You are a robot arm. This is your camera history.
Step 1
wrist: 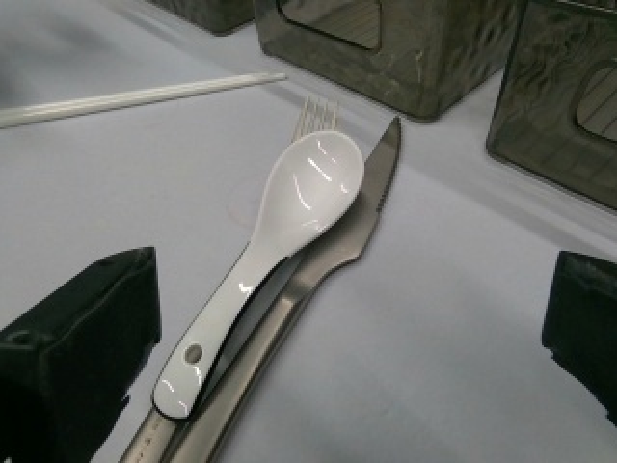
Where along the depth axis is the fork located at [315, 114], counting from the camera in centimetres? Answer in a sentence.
The depth is 24.6 centimetres.
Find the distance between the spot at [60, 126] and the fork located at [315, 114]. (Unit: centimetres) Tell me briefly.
Around 16.5 centimetres.
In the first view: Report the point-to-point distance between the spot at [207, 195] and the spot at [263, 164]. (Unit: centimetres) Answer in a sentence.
They're about 3.4 centimetres apart.
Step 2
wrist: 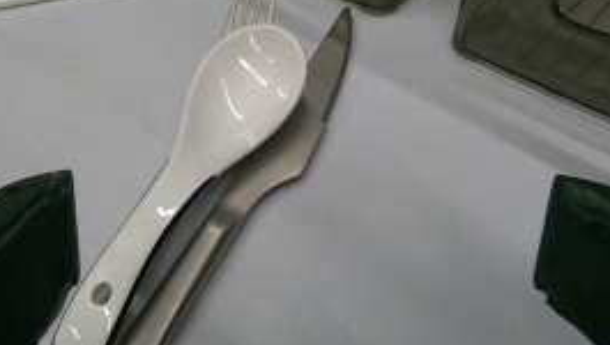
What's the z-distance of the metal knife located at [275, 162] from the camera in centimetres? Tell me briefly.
18.0 centimetres.
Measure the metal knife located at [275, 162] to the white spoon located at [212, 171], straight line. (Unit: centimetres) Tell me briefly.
Around 2.7 centimetres.
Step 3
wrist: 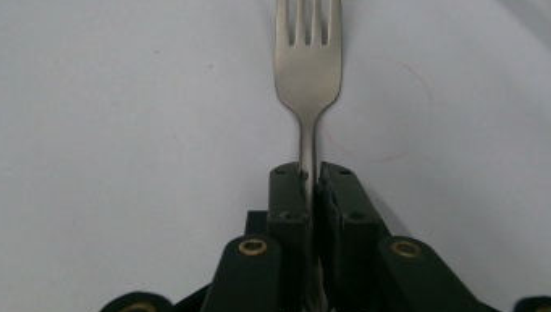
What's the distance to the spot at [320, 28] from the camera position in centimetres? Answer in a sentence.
The depth is 11.2 centimetres.
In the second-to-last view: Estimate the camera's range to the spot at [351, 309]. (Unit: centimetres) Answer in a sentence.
It's 14.7 centimetres away.
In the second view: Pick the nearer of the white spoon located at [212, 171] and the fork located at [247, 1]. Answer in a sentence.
The white spoon is closest.
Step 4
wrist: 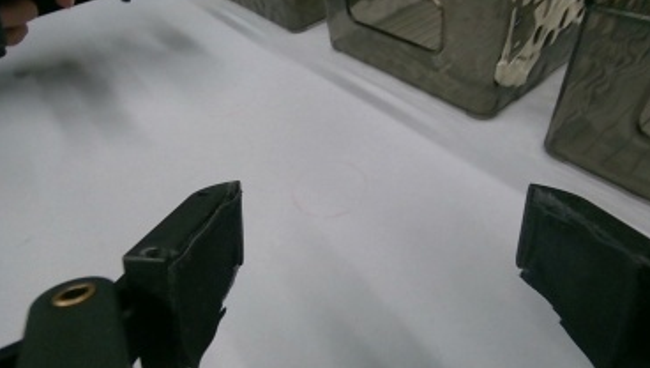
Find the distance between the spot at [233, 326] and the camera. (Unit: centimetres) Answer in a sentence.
That's 15.7 centimetres.
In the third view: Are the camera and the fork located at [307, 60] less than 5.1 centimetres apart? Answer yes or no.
no
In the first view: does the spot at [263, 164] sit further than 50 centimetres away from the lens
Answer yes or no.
no
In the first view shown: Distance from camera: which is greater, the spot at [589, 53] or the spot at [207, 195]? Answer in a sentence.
That's the spot at [207, 195].
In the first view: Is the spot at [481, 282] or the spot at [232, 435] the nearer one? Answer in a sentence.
The nearer one is the spot at [232, 435].
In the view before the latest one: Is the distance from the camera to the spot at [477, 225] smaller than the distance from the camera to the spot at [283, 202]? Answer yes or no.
no
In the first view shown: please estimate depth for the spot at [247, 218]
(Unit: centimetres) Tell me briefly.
Roughly 19.7 centimetres from the viewpoint.
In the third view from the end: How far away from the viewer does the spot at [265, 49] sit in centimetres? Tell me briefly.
Depth: 19.0 centimetres.
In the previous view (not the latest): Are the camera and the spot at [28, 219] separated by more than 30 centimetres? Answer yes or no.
no
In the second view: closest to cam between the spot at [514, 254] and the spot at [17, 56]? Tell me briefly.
The spot at [514, 254].
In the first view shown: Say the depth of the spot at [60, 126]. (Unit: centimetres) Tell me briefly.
Estimated at 26.9 centimetres.
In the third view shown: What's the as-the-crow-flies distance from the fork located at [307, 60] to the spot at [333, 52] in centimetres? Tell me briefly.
Estimated: 1.0 centimetres.
